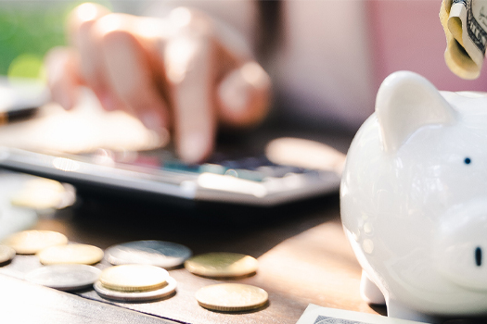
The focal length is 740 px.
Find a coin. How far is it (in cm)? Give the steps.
Location: (148, 253)
Edges: (104, 252), (191, 255)
Size in the image = √((191 - 104)² + (255 - 252)²) = 87 px
Actual size ≈ 2.5 cm
Distance = focal length × actual size / size in the image = 740 × 2.5 / 87 = 21.3 cm
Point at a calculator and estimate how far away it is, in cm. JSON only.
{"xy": [174, 174], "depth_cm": 25.5}
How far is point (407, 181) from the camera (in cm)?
15.9
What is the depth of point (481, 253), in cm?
15.2
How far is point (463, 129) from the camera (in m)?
0.162
